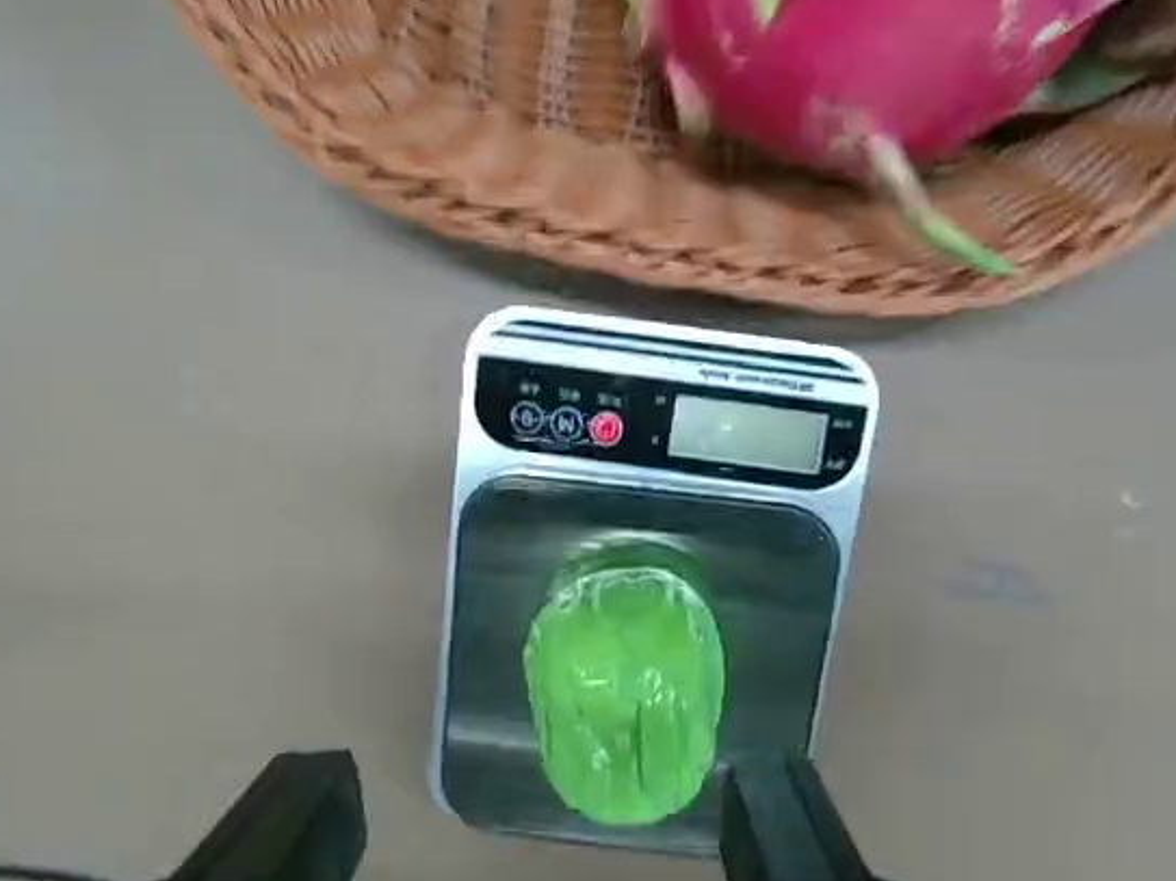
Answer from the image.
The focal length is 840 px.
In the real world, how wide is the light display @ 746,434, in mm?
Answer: 22
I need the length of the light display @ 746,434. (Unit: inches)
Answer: 2.1
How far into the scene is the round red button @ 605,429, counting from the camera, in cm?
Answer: 30.1
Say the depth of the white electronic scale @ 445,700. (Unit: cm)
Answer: 32.1
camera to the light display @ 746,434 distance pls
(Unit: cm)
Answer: 29.9
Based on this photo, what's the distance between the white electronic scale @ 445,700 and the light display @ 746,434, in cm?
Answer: 15.1
